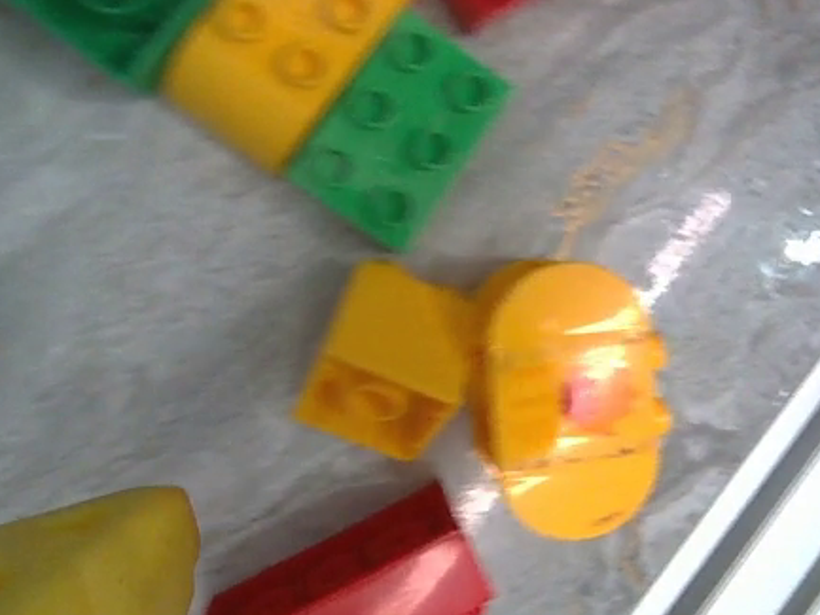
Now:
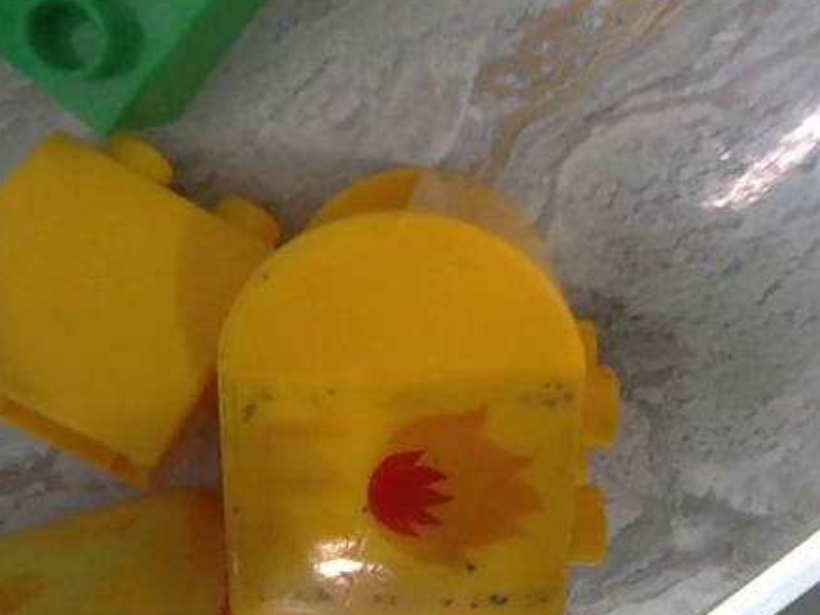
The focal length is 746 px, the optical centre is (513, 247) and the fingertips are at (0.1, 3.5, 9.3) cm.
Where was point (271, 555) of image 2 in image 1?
[521, 442]
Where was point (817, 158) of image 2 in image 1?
[719, 227]
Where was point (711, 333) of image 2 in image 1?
[683, 327]
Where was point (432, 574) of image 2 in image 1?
[597, 440]
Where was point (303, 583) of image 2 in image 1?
[537, 456]
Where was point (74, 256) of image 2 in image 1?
[395, 314]
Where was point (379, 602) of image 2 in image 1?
[573, 462]
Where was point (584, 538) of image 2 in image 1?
[659, 417]
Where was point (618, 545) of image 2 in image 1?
[662, 460]
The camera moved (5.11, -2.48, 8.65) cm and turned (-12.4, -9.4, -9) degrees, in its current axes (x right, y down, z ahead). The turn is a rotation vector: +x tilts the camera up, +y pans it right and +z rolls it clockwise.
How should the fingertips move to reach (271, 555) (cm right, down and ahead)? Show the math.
Same point in image 1: (521, 442)
Lens distortion: small
With the camera's turn undone = (521, 442) rotated by (12.4, 9.4, 9) degrees = (625, 286)
Parallax in x = 625 - 271 = 354 px
Pixels from centre = 625 - 513 = 112 px
Depth = (focal length · move right - pixels from centre · move ahead) / parallax = (746 · 5.11 - 112 · 8.65) / 354 = (3812.06 - 968.8) / 354 = 2843.26 / 354 = 8.0 cm
Right of the camera = (x - centre x) · depth / focal length = (271 - 513) · 8.0 / 746 = -2.6 cm
Down from the camera = (y - centre y) · depth / focal length = (555 - 247) · 8.0 / 746 = 3.3 cm
From the fingertips = (right, down, depth) - fingertips = (-2.6, 3.3, 8.0) - (0.1, 3.5, 9.3) = (-2.7, -0.2, -1.3) cm
Between the fingers? maybe
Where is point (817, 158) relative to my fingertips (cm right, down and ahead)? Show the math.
Same point in image 1: (719, 227)
Lens distortion: small
With the camera's turn undone = (719, 227) rotated by (12.4, 9.4, 9) degrees = (880, 102)
Parallax in x = 880 - 817 = 63 px
Pixels from centre = 880 - 513 = 367 px
Depth = (focal length · move right - pixels from centre · move ahead) / parallax = (746 · 5.11 - 367 · 8.65) / 63 = (3812.06 - 3174.55) / 63 = 637.51 / 63 = 10.1 cm
Right of the camera = (x - centre x) · depth / focal length = (817 - 513) · 10.1 / 746 = 4.1 cm
Down from the camera = (y - centre y) · depth / focal length = (158 - 247) · 10.1 / 746 = -1.2 cm
From the fingertips = (right, down, depth) - fingertips = (4.1, -1.2, 10.1) - (0.1, 3.5, 9.3) = (4.0, -4.7, 0.8) cm
Between the fingers? no
